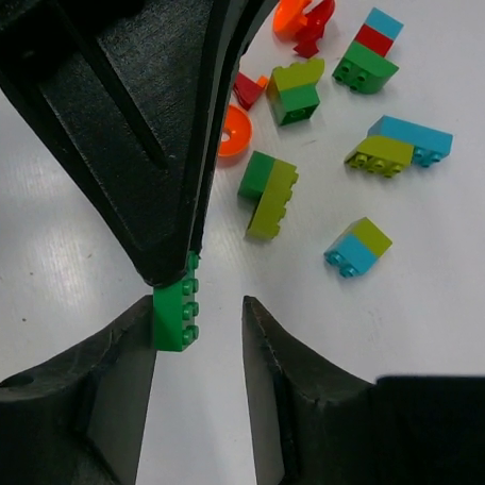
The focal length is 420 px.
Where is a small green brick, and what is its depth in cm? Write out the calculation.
Pixel: (176, 307)
Opposite edges: (153, 302), (196, 302)
Size in the image = 196 − 153 = 43 px
True size ≈ 1.4 cm
Depth = focal length × true size ÷ size in the image = 420 × 1.4 ÷ 43 = 13.7 cm
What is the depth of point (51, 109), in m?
0.12
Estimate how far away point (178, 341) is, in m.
0.13
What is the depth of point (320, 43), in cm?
39.3
